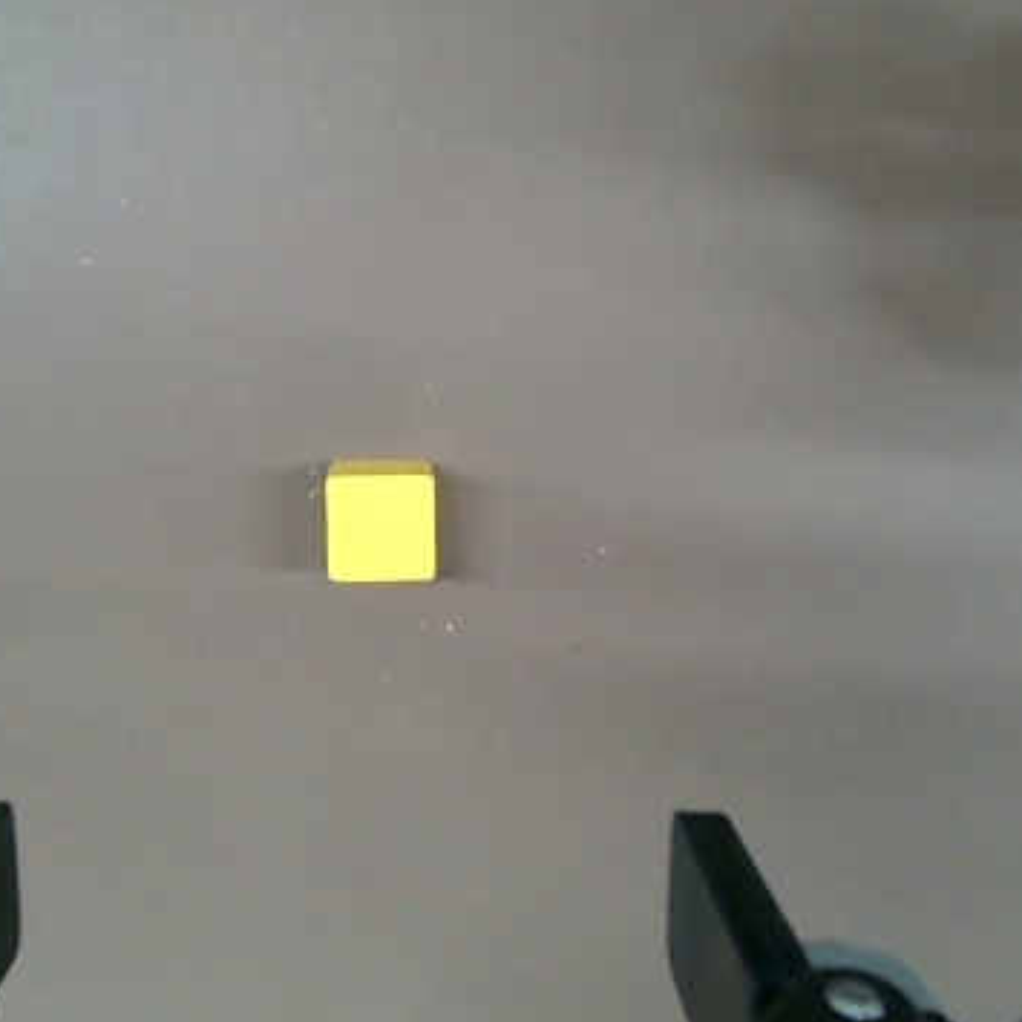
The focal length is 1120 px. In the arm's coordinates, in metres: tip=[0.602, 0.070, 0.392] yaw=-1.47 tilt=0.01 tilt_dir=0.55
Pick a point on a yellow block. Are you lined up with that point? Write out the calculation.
Yellow block: at (378, 502)
Where the gripper would land: (401, 485)
Gap right in the image ≈ -0.010 m
Gap up in the image ≈ -0.008 m
Image right, in the arm's axes = (cos(yaw), sin(yaw)) = (cos(-1.47), sin(-1.47)) = (0.101, -0.995)
Image up, in the arm's axes = (-sin(yaw), cos(yaw)) = (0.995, 0.101)
Move = gap right × image right + gap up × image up = -0.010 × (0.101, -0.995) + (-0.008) × (0.995, 0.101) = (-0.009, 0.009) m
Goal = tip + move = (0.602, 0.070) + (-0.009, 0.009) = (0.593, 0.079) m
Length of the move = √((-0.009)² + 0.009²) = 0.013 m
Lined up (within 0.02 m)? 0.013 < 0.02, so yes
